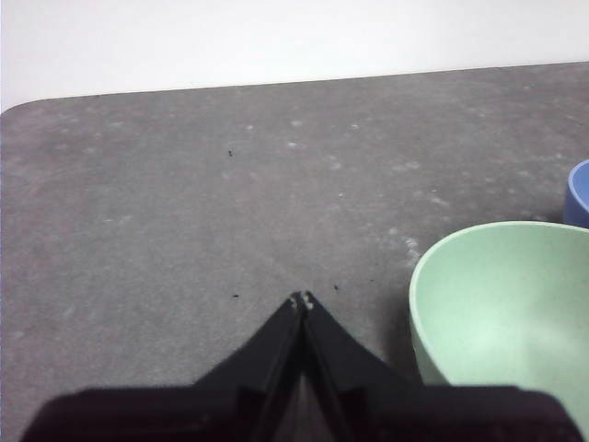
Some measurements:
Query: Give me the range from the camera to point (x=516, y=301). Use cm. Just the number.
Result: 25.3
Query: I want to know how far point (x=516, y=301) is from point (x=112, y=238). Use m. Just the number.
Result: 0.321
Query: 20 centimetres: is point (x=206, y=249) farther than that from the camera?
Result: Yes
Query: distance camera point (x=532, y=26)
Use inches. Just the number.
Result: 30.8
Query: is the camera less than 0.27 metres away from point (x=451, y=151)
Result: No
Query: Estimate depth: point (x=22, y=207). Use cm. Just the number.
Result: 42.3
